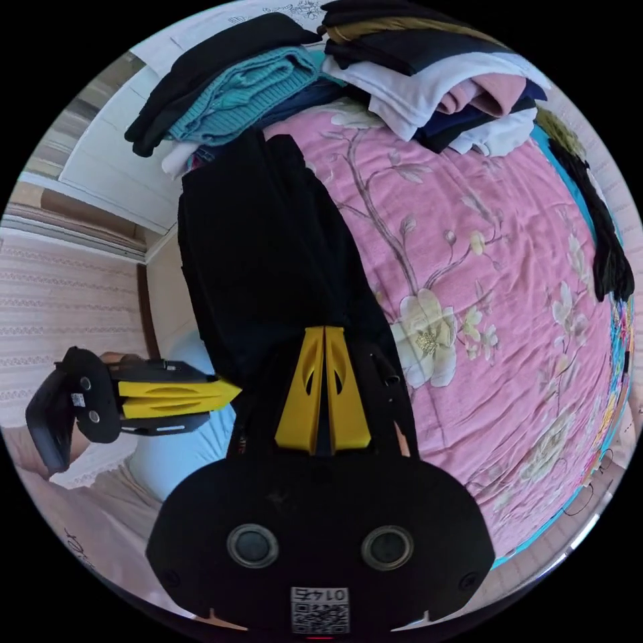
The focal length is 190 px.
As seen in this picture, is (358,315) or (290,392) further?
(358,315)

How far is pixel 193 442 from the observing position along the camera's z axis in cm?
20.7

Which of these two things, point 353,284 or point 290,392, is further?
point 353,284

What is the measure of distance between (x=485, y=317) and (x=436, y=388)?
9.3 centimetres

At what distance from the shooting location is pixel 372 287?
0.174m

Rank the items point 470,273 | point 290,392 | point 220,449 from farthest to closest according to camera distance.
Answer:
1. point 220,449
2. point 470,273
3. point 290,392

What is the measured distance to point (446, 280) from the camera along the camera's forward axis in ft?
0.516

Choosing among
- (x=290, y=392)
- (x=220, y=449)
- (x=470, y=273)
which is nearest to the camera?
(x=290, y=392)

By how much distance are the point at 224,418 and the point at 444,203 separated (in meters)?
0.413

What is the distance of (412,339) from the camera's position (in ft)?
0.550

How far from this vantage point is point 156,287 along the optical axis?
0.896 meters

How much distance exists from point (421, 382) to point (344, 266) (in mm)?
137

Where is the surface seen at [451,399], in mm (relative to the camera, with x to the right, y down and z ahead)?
(136, 78, 161)

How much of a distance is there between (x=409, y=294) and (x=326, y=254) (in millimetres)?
86

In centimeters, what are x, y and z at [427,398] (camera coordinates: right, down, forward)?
(10.8, 7.6, 16.6)

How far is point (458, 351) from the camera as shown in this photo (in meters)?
0.157

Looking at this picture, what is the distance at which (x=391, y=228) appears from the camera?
0.166m

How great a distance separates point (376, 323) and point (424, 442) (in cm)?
14.8

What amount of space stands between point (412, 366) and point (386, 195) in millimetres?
180

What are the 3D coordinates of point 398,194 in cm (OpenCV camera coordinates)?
(8.2, -14.1, 16.3)

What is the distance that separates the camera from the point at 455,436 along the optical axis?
0.530 feet

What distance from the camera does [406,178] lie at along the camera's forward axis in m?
0.162

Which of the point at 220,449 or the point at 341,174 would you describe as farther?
the point at 220,449
